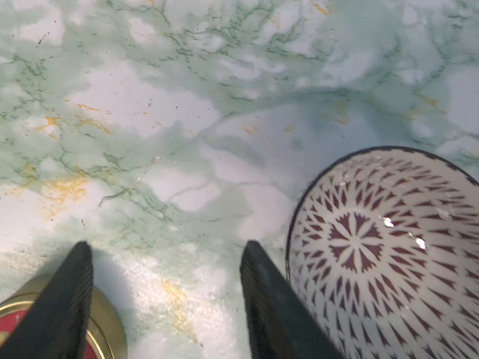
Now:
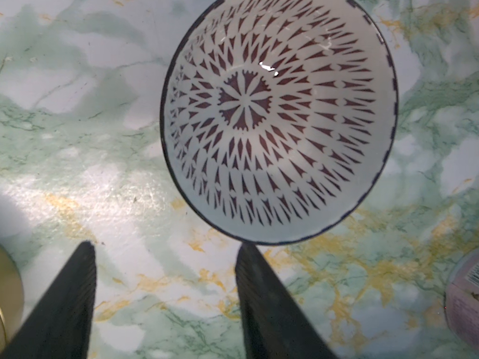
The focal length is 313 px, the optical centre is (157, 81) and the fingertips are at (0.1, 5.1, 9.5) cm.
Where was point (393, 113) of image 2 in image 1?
out of view
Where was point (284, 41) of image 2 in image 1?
[399, 195]
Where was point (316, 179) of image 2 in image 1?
[434, 348]
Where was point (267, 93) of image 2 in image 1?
[379, 240]
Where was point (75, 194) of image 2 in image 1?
[186, 287]
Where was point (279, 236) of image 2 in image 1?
out of view
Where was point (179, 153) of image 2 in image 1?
[294, 278]
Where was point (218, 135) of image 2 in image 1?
[326, 270]
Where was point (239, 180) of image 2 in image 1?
[346, 322]
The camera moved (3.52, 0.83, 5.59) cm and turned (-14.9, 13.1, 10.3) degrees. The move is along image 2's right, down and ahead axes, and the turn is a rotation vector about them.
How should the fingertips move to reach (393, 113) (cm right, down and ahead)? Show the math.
Same point in image 1: out of view, so can't triangulate
Depth by eye: about 15.6 cm
Right of the camera = (x - centre x) * depth / focal length = (393 - 157) * 15.6 / 313 = 11.8 cm
Down from the camera = (y - centre y) * depth / focal length = (113 - 81) * 15.6 / 313 = 1.6 cm
From the fingertips = (right, down, depth) - fingertips = (11.8, 1.6, 15.6) - (0.1, 5.1, 9.5) = (11.7, -3.5, 6.1) cm
Between the fingers? no
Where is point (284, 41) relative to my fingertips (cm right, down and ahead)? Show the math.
Same point in image 1: (399, 195)
Lens distortion: small, but non-square pixels can throw off triangulation
Depth by eye: about 17.9 cm
Right of the camera: about 7.3 cm
Down from the camera: about -2.1 cm
From the fingertips = (right, down, depth) - fingertips = (7.3, -2.1, 17.9) - (0.1, 5.1, 9.5) = (7.2, -7.2, 8.4) cm
Between the fingers? no
